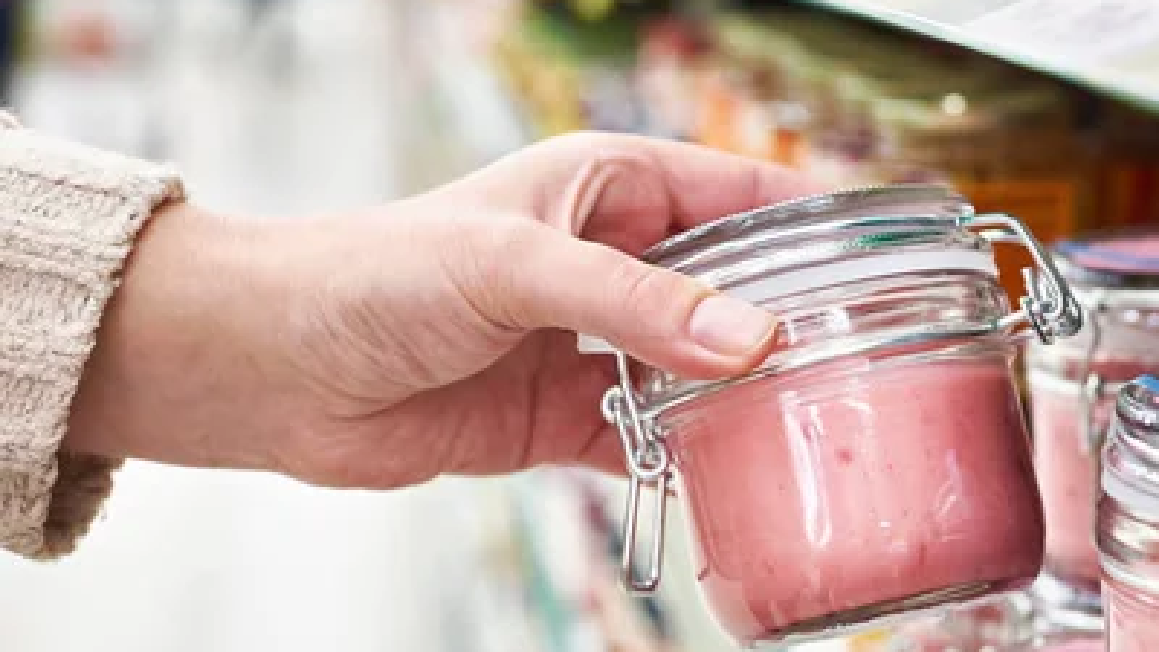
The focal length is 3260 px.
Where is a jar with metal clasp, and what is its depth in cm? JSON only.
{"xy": [850, 418], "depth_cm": 71.5}
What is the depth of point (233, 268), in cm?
89.1
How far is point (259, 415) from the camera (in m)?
0.922
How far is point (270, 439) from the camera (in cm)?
93.1
